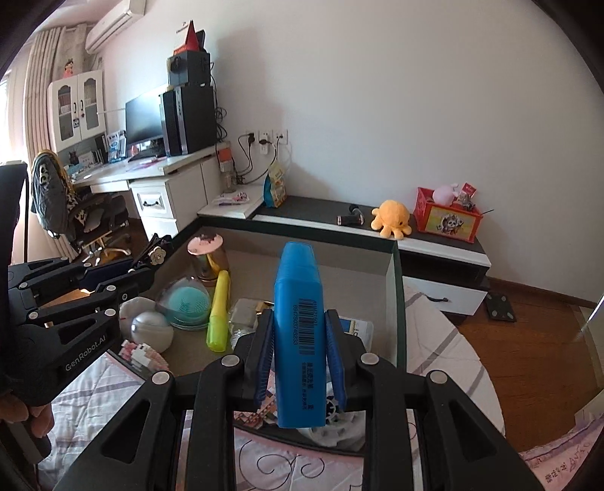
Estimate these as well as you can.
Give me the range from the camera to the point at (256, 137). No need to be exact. 1199 mm
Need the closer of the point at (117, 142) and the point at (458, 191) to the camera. the point at (458, 191)
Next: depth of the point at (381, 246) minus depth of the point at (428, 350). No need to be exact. 75 mm
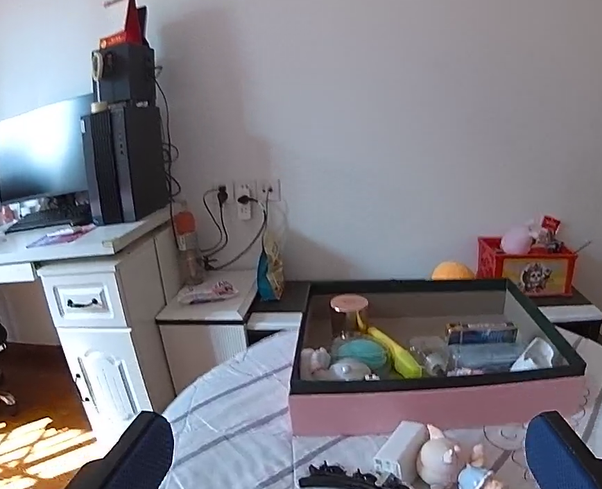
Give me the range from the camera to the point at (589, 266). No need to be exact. 1510 mm
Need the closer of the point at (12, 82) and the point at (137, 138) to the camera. the point at (137, 138)
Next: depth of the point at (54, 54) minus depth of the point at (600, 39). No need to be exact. 250 mm
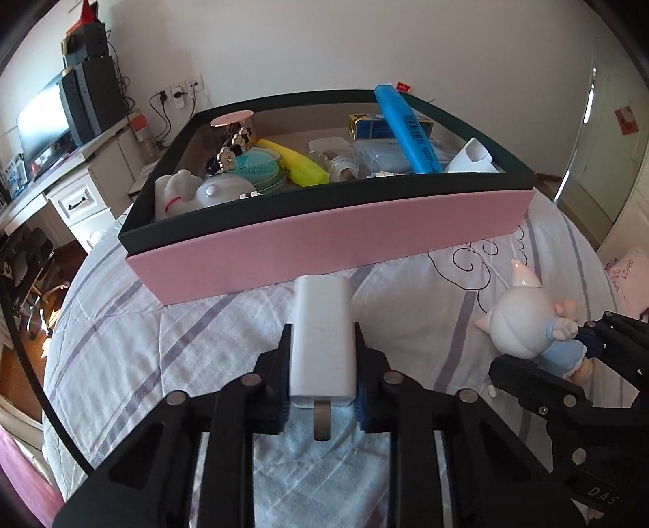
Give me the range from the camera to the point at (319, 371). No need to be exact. 78 mm
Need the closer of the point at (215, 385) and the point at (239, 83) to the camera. the point at (215, 385)
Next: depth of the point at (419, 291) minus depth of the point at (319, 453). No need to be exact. 53 mm
